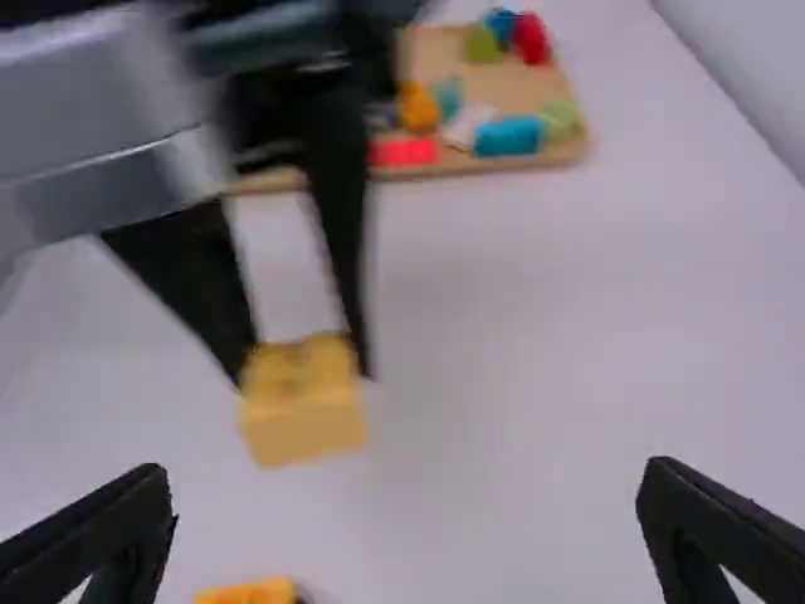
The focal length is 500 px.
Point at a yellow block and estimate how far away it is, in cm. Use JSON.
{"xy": [299, 412], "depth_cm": 13.3}
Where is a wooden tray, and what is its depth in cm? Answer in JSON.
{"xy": [507, 84], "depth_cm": 52.9}
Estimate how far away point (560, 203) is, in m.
0.421
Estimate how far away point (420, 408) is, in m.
0.321
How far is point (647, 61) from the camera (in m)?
0.543
